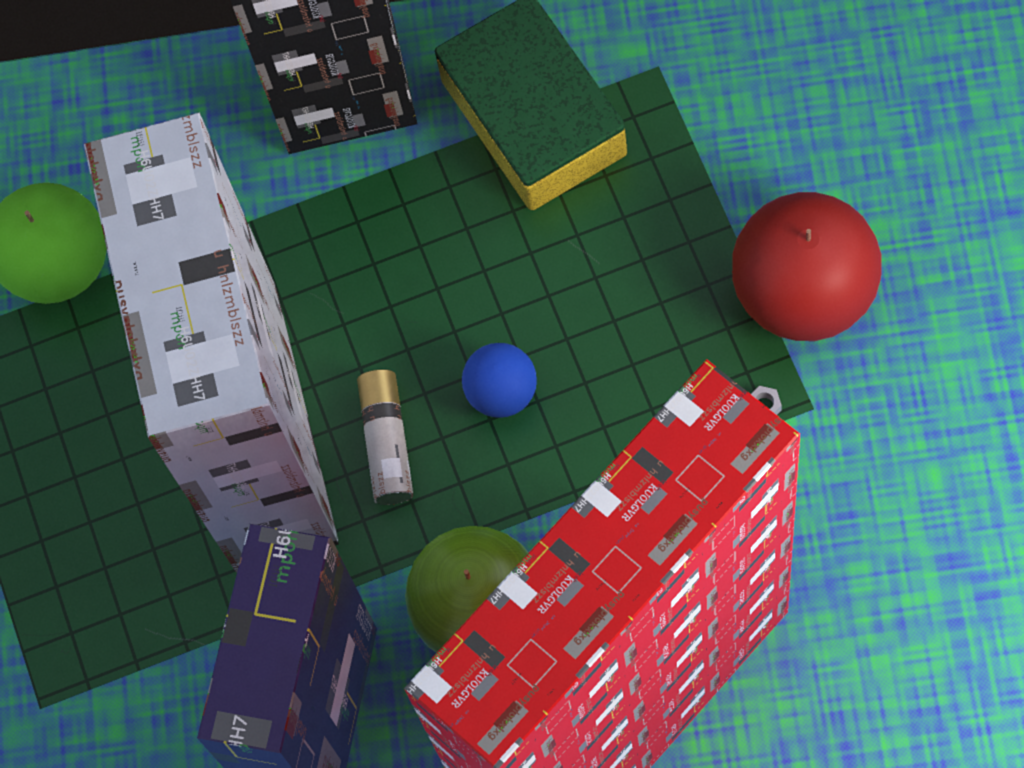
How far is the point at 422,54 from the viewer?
4.808 ft

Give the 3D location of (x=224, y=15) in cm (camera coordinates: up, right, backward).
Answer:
(29.2, -22.8, -203.4)

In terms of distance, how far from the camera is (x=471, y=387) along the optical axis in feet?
4.453

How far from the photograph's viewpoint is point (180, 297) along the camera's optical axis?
118.4 cm

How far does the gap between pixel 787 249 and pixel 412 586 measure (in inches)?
10.22

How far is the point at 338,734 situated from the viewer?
1288mm

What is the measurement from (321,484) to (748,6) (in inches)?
14.59

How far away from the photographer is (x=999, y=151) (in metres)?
1.415

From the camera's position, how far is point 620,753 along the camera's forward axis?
1.220m

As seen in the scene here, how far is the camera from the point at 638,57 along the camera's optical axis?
145.3 centimetres

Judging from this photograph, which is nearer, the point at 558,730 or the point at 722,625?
the point at 558,730

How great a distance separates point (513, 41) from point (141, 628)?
14.94 inches

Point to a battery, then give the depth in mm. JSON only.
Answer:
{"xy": [385, 437], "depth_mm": 1363}

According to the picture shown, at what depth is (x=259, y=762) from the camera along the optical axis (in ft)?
3.916

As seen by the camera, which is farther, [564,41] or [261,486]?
[564,41]

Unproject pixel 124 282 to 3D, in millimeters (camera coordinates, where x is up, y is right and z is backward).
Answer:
(47, -179, -1189)

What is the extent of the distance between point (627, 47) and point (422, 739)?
0.412 meters

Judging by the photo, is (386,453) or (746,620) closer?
(746,620)
